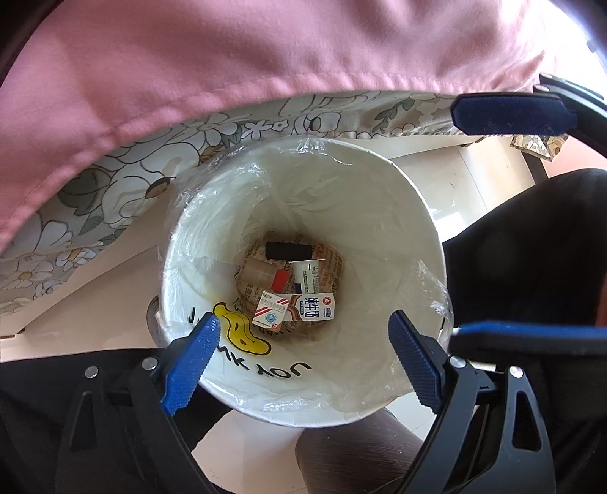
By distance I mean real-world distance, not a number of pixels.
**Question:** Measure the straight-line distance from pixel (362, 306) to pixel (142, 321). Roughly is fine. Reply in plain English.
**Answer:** The estimated distance from pixel (142, 321) to pixel (362, 306) is 17 inches.

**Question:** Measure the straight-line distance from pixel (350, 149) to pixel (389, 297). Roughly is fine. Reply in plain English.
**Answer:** The estimated distance from pixel (389, 297) to pixel (350, 149) is 6 inches.

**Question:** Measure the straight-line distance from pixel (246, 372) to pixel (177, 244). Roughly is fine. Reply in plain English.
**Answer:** The estimated distance from pixel (177, 244) to pixel (246, 372) is 6 inches.

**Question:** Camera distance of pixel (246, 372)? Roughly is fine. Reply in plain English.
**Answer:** In camera coordinates, pixel (246, 372) has a depth of 8 inches.

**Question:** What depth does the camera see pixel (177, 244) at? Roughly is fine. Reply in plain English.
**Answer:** From where the picture was taken, pixel (177, 244) is about 6 inches away.

